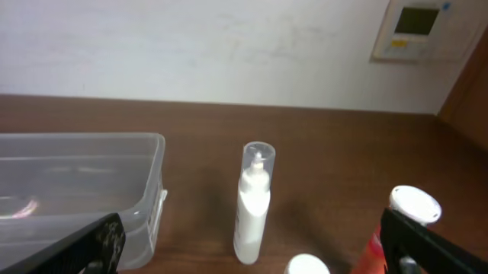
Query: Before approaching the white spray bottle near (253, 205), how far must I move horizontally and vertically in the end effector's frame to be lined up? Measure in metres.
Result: Right: 0.010 m and down: 0.082 m.
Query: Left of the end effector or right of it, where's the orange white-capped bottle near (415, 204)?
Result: Right.
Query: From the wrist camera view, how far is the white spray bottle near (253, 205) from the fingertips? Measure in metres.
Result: ~0.138 m.
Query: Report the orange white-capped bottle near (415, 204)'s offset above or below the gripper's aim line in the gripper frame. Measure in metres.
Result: Down: 0.054 m.
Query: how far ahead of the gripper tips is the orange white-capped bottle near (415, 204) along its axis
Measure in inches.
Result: ~3.1 in.
